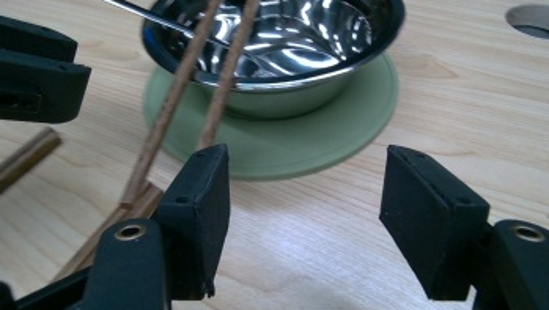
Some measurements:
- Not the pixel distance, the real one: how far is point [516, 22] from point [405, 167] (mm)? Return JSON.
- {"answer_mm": 274}
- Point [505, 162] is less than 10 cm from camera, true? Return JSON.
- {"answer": false}
